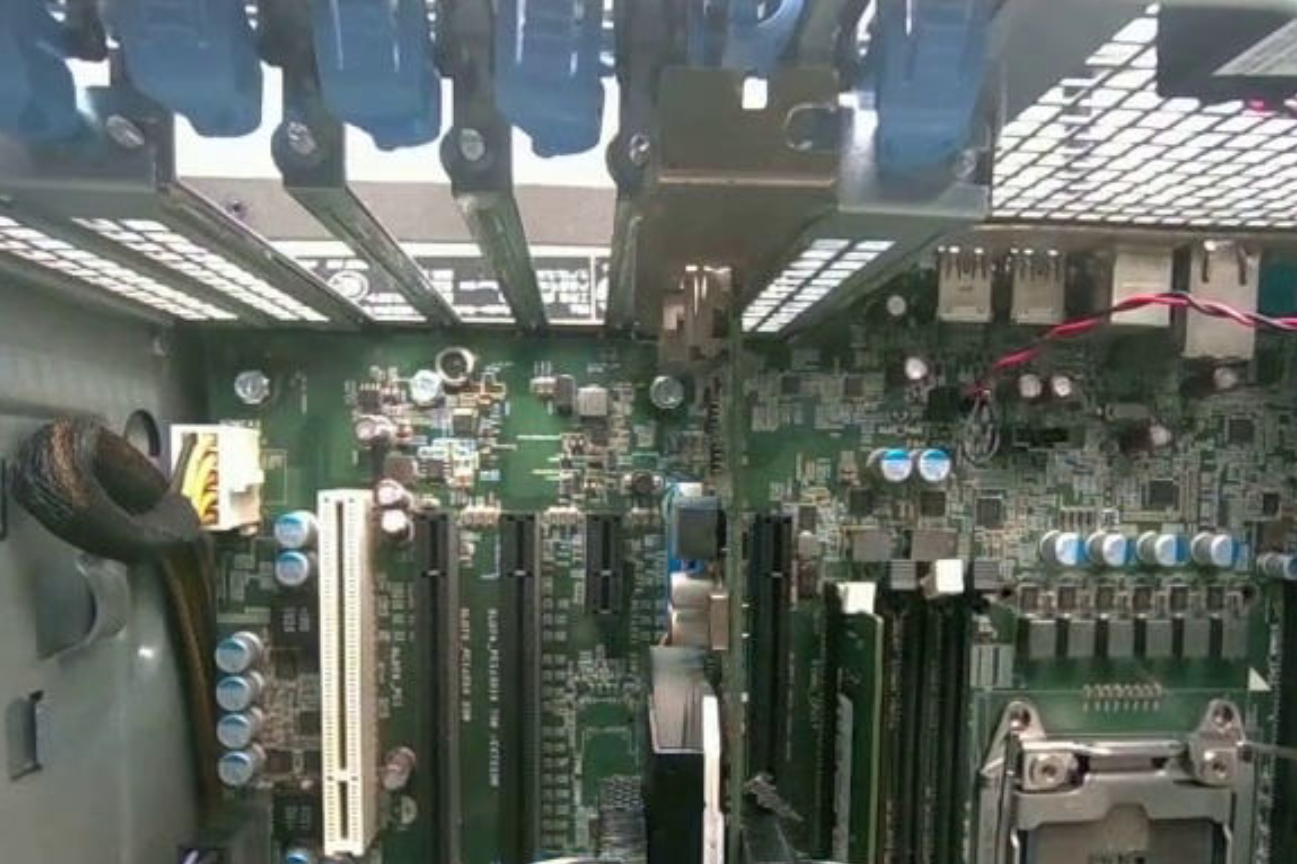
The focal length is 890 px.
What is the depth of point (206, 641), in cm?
21.2
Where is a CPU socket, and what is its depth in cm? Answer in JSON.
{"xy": [1113, 829], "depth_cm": 23.1}
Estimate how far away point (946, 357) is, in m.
0.217
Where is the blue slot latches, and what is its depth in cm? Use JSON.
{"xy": [368, 50], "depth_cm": 9.2}
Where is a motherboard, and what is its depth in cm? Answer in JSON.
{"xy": [585, 434], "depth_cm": 21.9}
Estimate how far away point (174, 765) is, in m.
0.210
